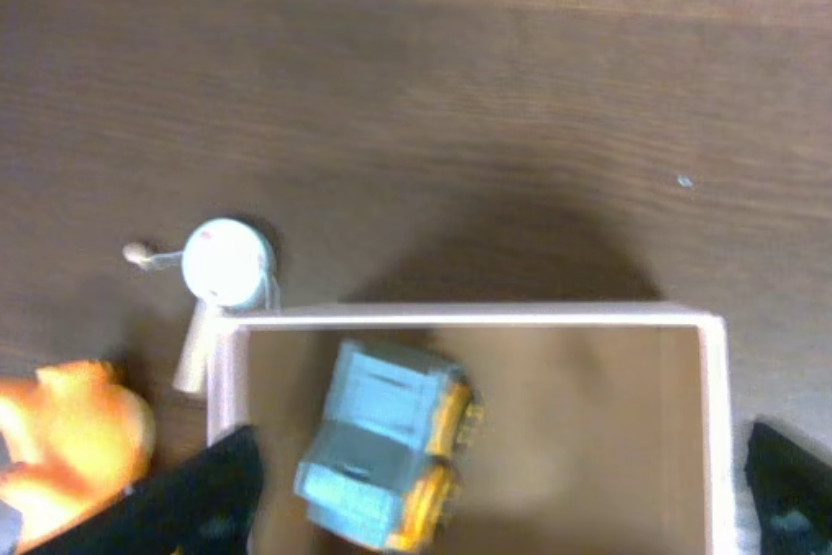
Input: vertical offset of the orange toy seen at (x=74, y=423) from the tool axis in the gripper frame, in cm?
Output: down by 12.4cm
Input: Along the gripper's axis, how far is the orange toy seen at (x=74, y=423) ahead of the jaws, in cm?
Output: 14.4cm
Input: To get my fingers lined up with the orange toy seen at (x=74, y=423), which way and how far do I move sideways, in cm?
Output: left by 22.1cm
